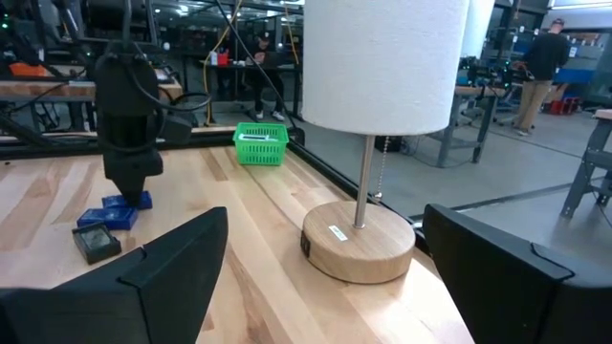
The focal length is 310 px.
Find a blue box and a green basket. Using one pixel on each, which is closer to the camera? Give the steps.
Blue box: at (118, 218), depth ≈ 39.9 cm
Green basket: at (258, 152), depth ≈ 64.2 cm
Depths: 39.9 < 64.2
Answer: blue box
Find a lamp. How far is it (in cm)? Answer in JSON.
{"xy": [383, 48], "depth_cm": 25.1}
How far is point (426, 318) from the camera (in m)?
0.303
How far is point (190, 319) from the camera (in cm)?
7.9
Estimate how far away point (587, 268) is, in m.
0.062
